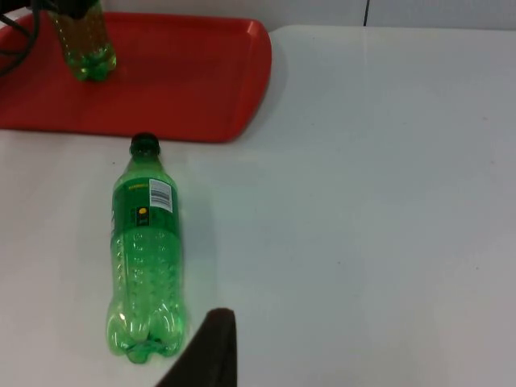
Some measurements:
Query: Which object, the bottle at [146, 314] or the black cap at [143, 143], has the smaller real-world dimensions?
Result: The black cap.
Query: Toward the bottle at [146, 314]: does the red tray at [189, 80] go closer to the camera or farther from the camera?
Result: Closer.
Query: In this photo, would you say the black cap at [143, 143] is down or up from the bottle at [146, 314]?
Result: Up.
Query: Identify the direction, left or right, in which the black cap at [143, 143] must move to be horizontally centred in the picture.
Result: Right.
